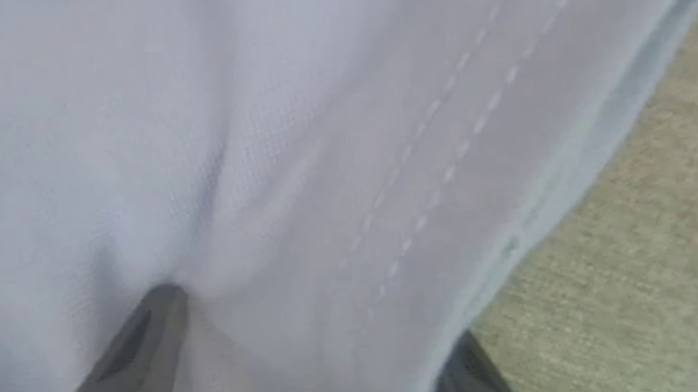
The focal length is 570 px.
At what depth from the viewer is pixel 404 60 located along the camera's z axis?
0.10 metres

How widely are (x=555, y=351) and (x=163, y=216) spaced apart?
0.07m

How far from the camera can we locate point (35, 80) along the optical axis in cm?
10.7

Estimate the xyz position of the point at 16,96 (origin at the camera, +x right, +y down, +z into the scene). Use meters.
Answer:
(-0.065, -0.020, 0.108)

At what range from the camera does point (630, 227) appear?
88 millimetres

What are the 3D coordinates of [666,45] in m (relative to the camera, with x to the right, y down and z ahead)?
(0.043, -0.020, 0.087)

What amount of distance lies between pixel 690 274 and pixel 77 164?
10.5 centimetres

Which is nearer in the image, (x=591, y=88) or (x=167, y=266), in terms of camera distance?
(x=591, y=88)

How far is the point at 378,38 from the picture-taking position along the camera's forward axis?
0.318 ft

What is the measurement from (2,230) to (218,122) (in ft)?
0.18

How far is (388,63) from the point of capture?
9.6 centimetres

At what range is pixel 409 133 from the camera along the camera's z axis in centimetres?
9.3

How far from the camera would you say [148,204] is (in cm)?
10.6

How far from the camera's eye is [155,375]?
0.08 meters

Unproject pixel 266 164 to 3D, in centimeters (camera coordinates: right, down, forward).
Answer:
(-1.4, -0.6, 10.1)

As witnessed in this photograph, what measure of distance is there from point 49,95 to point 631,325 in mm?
108

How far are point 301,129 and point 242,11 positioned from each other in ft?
0.07

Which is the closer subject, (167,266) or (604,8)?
(604,8)

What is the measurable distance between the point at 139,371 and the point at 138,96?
5.1 centimetres

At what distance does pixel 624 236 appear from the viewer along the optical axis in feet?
0.29
